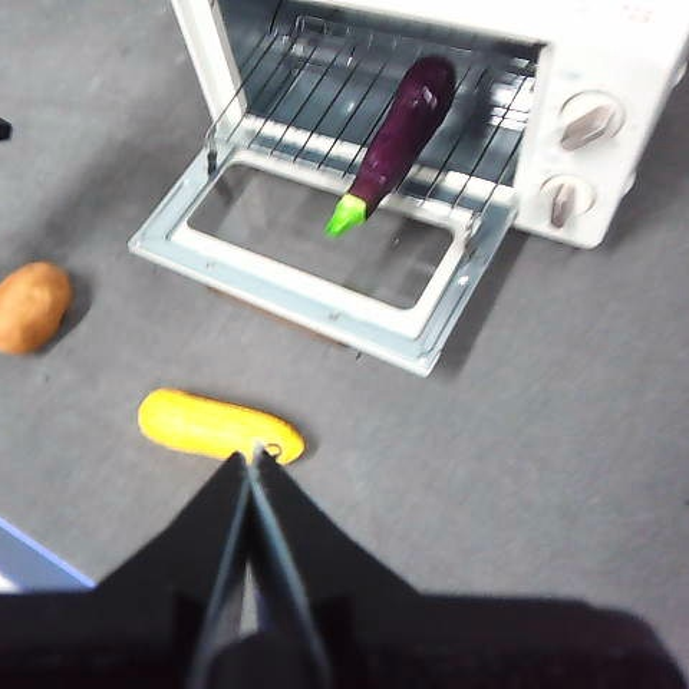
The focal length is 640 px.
1. Tell me the width of the eggplant at 421,104 in the real world. (Unit: cm) Just the number.
3.7
2. How long is the eggplant at 421,104? (Unit: cm) Just the number.
14.3
